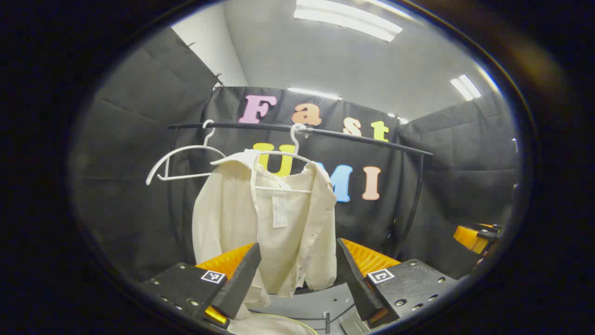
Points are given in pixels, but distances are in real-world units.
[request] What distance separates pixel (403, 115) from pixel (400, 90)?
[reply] 890 millimeters
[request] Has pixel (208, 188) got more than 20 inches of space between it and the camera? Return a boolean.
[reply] false
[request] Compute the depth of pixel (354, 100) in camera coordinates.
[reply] 2482 millimeters
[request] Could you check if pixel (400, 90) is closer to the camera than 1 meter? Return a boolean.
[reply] false
